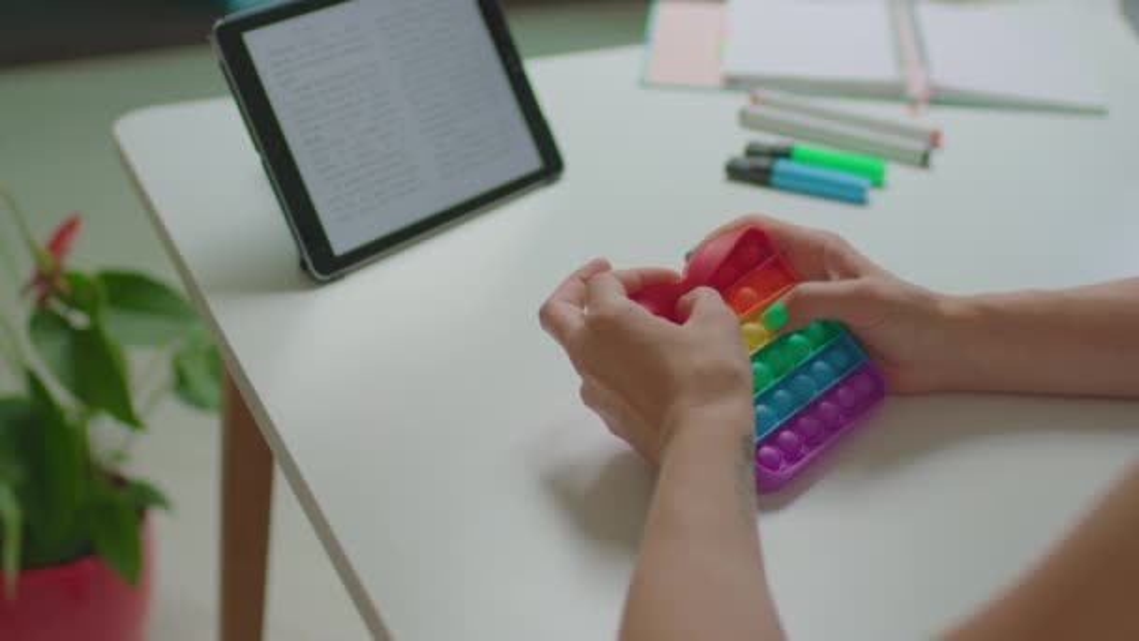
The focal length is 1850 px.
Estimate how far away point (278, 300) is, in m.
1.343
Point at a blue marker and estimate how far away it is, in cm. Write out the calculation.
Location: (800, 178)
Edges: (727, 163), (868, 192)
Apparent size = sqrt((868 - 727)^2 + (192 - 163)^2) = 144 px
Real size: about 11.6 cm
Distance from the camera = focal length * real size / apparent size = 1850 * 11.6 / 144 = 149.0 cm
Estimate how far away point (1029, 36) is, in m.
1.791
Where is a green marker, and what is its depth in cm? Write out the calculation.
Location: (823, 160)
Edges: (748, 145), (885, 171)
Apparent size = sqrt((885 - 748)^2 + (171 - 145)^2) = 139 px
Real size: about 11.4 cm
Distance from the camera = focal length * real size / apparent size = 1850 * 11.4 / 139 = 151.7 cm
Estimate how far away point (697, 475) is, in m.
1.121
